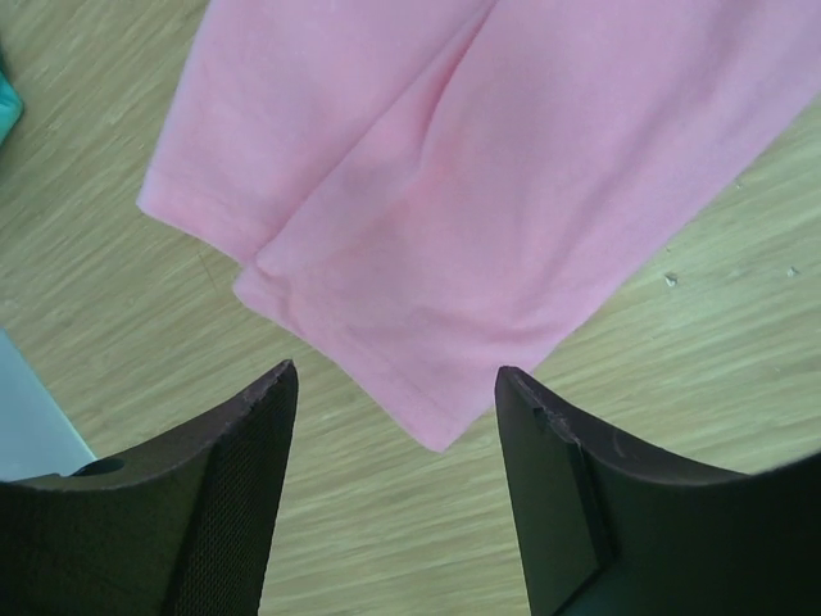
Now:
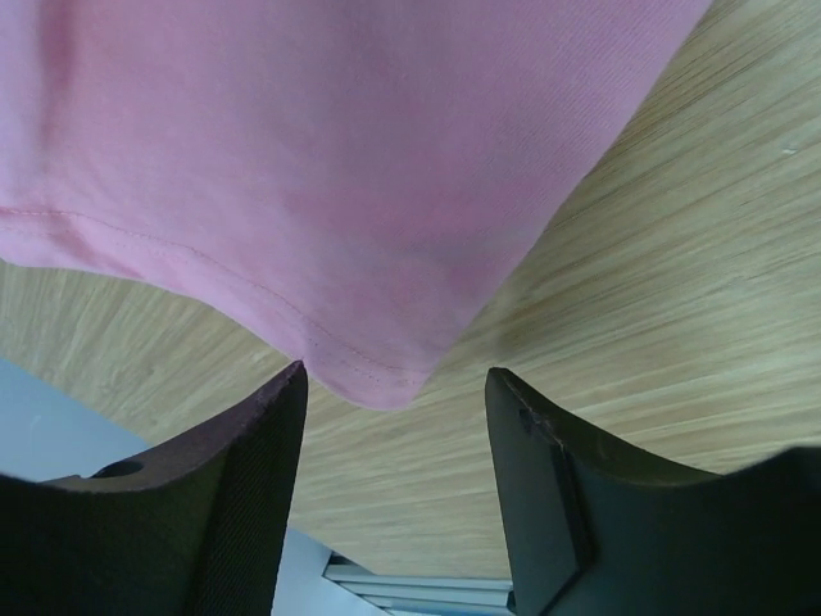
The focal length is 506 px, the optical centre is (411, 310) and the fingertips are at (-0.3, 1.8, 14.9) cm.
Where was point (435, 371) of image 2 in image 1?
[464, 433]
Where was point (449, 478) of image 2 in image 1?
[426, 547]
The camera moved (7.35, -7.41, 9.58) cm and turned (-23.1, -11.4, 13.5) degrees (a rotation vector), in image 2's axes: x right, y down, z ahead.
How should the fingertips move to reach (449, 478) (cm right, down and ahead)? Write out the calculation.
Match in image 1: (426, 547)
Lens distortion: small
Corrected for the turn = (426, 547) rotated by (23.1, 11.4, -13.5) degrees = (552, 312)
Disparity in y = 312 − 478 = -166 px
Pixels from centre = 312 − 310 = 2 px
Depth = (focal length × move down − pixels from centre × move ahead) ÷ disparity = (506 × (-7.41) − 2 × 9.58) ÷ (-166) = (-3749.46 − 19.16) ÷ (-166) = -3768.62 ÷ (-166) = 22.7 cm
Right of the camera = (x − centre x) × depth ÷ focal length = (449 − 411) × 22.7 ÷ 506 = 1.7 cm
Down from the camera = (y − centre y) × depth ÷ focal length = (478 − 310) × 22.7 ÷ 506 = 7.5 cm
Offset = (right, down, depth) − fingertips = (1.7, 7.5, 22.7) − (-0.3, 1.8, 14.9) = (2.0, 5.7, 7.8) cm
Would closing now pinch that exact spot? no
